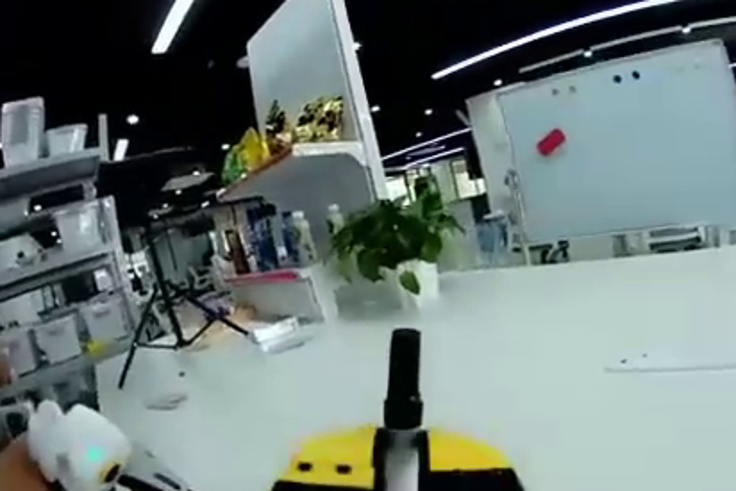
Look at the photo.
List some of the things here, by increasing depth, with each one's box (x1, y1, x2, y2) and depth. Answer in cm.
- green potted plant: [332, 179, 461, 305], 93.9 cm
- plastic bottle: [291, 211, 316, 266], 117.8 cm
- white display shelf: [218, 141, 366, 204], 123.5 cm
- white plastic bin: [82, 298, 129, 343], 165.6 cm

